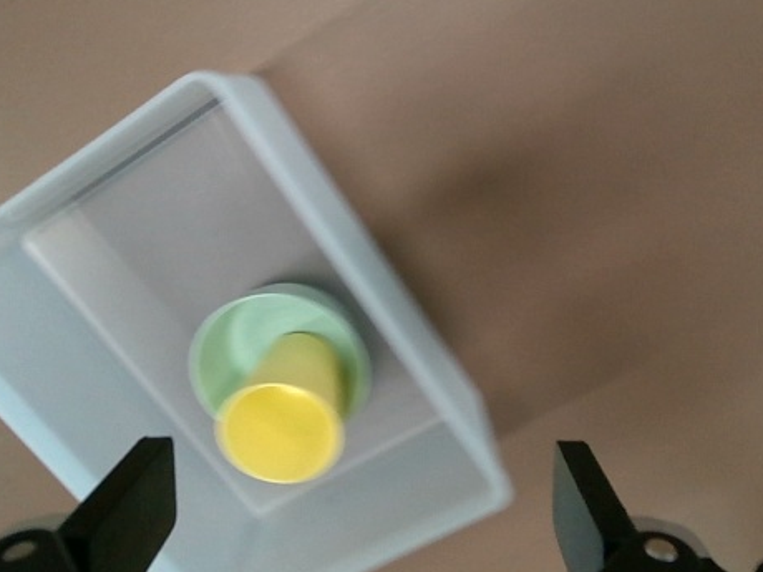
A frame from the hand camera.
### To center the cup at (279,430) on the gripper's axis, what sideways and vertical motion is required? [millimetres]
Move the gripper 71 millimetres left and 98 millimetres down.

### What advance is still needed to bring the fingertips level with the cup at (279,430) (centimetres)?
23.1 centimetres in the pointing direction.

